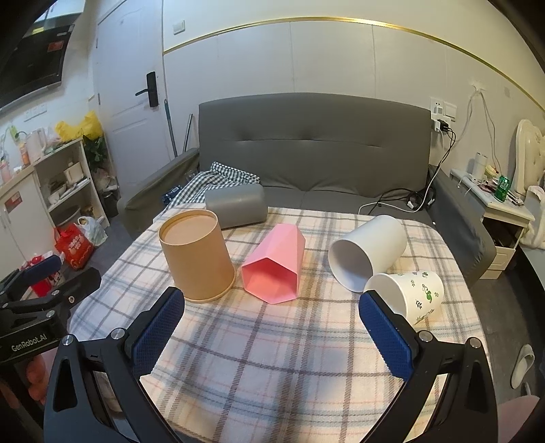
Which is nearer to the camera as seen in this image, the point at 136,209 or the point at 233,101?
the point at 136,209

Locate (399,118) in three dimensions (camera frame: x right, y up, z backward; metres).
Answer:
(0.546, 0.473, -0.686)

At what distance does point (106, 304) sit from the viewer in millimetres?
223

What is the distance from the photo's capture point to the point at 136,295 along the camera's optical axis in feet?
0.797

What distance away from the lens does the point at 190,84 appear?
0.933 metres

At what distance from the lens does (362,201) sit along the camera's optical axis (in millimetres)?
831

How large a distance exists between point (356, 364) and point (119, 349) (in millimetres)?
200

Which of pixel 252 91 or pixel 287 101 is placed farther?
pixel 252 91

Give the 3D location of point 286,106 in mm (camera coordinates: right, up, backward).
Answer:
(63, 546, -821)

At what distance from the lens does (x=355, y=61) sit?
2.223ft

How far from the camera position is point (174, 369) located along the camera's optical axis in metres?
0.163

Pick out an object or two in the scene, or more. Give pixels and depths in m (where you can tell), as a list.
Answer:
- pink cup (274, 264)
- leaf-printed cup (407, 295): 0.151 m
- brown cup (197, 255): 0.208 m
- grey cup (236, 205): 0.339 m
- white cup (368, 257)
- grey sofa (313, 153): 0.877 m

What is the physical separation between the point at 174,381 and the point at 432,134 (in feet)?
4.047

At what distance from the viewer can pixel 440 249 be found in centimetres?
28.3

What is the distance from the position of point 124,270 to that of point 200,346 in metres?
0.203

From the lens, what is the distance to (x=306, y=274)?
0.273 m

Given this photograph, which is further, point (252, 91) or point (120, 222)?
point (120, 222)
